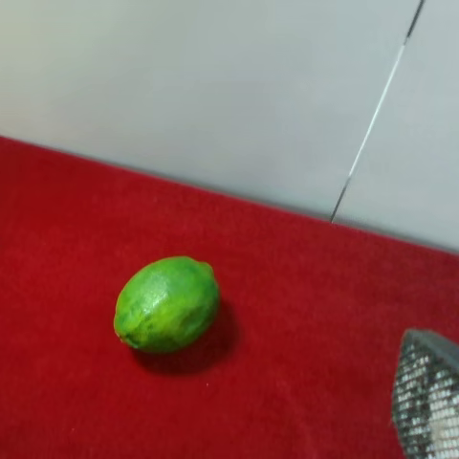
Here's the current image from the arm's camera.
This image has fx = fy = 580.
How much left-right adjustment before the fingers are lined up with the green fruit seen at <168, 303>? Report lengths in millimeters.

15 mm right

